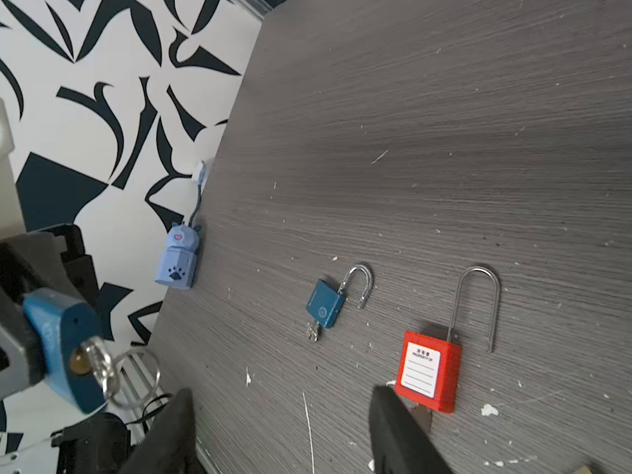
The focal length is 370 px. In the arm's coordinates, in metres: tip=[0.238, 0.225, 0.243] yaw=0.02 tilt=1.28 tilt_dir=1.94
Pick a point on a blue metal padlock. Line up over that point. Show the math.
Blue metal padlock: pixel (59, 345)
Spot straight below the gripper: (586, 454)
Error right in the picture ≈ -0.067 m
Error up in the picture ≈ 0.022 m
Picture right, in the arm's axes = (cos(yaw), sin(yaw)) = (cos(0.02), sin(0.02)) = (1.000, 0.020)
Picture up, in the arm's axes = (-sin(yaw), cos(yaw)) = (-0.020, 1.000)
Move = error right × picture right + error up × picture up = -0.067 × (1.000, 0.020) + 0.022 × (-0.020, 1.000) = (-0.067, 0.021) m
Goal = tip + move = (0.238, 0.225) + (-0.067, 0.021) = (0.171, 0.246) m
Distance to move = √((-0.067)² + 0.021²) = 0.070 m
Lined up already (within 0.02 m)? 0.070 ≥ 0.02, so no
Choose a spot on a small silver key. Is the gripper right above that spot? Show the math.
Small silver key: pixel (91, 355)
Spot straight below the gripper: (586, 454)
Error right in the picture ≈ -0.068 m
Error up in the picture ≈ 0.021 m
Picture right, in the arm's axes = (cos(yaw), sin(yaw)) = (cos(0.02), sin(0.02)) = (1.000, 0.020)
Picture up, in the arm's axes = (-sin(yaw), cos(yaw)) = (-0.020, 1.000)
Move = error right × picture right + error up × picture up = -0.068 × (1.000, 0.020) + 0.021 × (-0.020, 1.000) = (-0.068, 0.020) m
Goal = tip + move = (0.238, 0.225) + (-0.068, 0.020) = (0.170, 0.245) m
Distance to move = √((-0.068)² + 0.020²) = 0.071 m
Lined up (within 0.02 m)? 0.071 ≥ 0.02, so no
